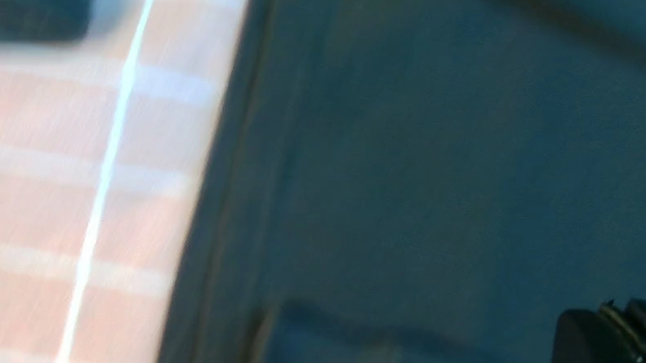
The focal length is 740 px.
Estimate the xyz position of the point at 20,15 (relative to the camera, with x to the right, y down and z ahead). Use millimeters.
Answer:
(-102, -56, 252)

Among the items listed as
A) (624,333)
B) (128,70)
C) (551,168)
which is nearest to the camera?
(624,333)

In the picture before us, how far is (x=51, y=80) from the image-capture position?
0.259 m

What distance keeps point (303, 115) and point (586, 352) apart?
0.613 feet

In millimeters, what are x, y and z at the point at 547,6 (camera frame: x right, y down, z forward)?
(89, -69, 290)

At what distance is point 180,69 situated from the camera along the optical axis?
26.7cm

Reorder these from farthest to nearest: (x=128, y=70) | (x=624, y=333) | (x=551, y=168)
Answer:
(x=551, y=168)
(x=128, y=70)
(x=624, y=333)

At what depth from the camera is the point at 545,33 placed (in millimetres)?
291

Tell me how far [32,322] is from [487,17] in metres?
0.204

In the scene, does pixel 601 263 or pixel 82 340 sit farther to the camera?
pixel 601 263

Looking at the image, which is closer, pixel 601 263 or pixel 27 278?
pixel 27 278

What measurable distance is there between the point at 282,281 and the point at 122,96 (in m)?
0.090

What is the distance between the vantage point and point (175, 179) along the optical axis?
0.887ft

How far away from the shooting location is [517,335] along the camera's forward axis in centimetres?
29.9

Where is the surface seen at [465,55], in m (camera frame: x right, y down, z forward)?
(0.056, -0.049, 0.286)

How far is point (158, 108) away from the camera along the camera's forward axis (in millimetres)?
267

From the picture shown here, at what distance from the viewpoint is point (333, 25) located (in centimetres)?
27.5

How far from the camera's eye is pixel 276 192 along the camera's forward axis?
0.276 metres

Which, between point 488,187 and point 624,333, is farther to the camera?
point 488,187

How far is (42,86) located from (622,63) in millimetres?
223

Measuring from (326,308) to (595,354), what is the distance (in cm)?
18.9

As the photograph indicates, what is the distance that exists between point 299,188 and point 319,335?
5.8 cm

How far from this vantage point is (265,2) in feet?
0.885
